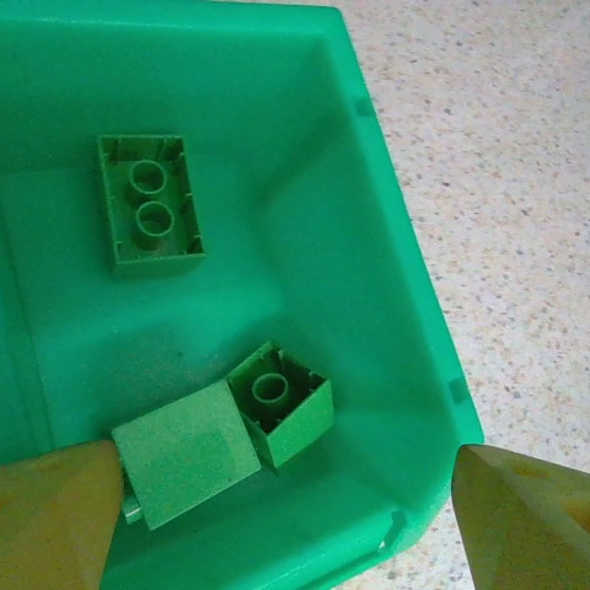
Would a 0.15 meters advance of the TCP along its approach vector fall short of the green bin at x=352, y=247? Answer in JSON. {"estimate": false}
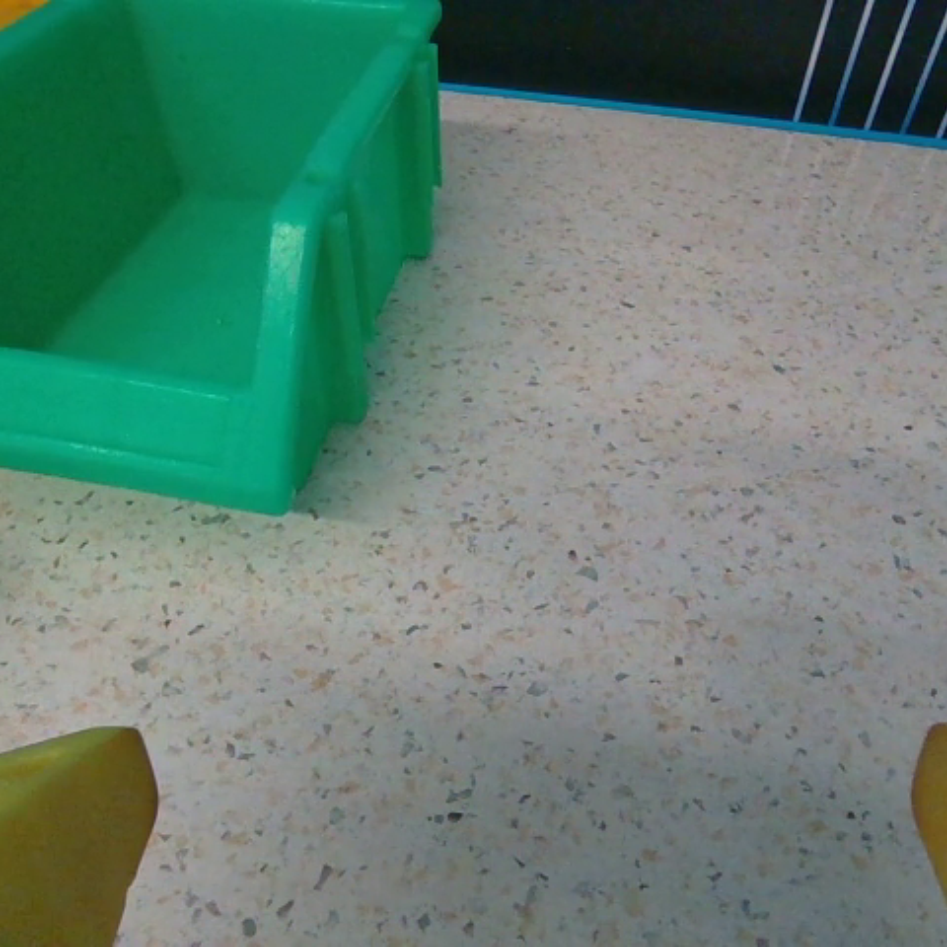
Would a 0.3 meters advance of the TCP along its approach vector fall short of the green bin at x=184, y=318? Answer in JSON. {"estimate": false}
